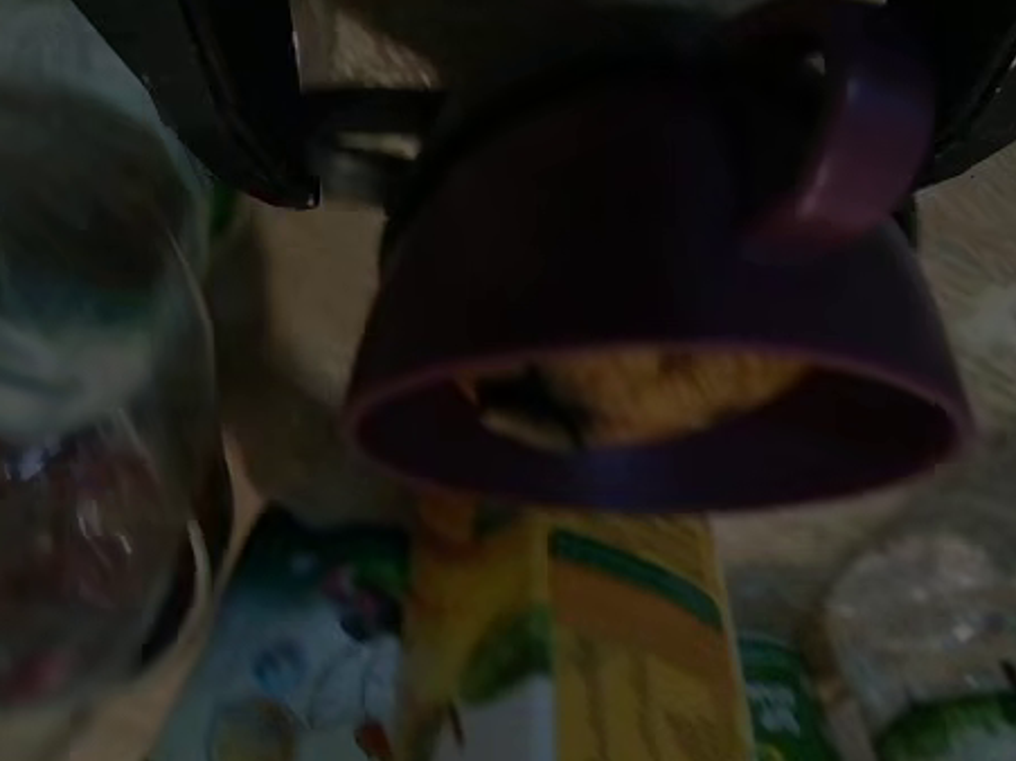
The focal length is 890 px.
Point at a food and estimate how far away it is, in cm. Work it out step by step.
Position in the image: (640, 395)
Endpoints: (481, 412), (801, 379)
Size in the image = sqrt((801 - 481)**2 + (412 - 379)**2) = 322 px
True size ~ 6.5 cm
Distance = focal length * true size / size in the image = 890 * 6.5 / 322 = 18.0 cm
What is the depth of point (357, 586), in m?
0.289
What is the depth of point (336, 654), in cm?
26.9
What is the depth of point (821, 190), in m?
0.083
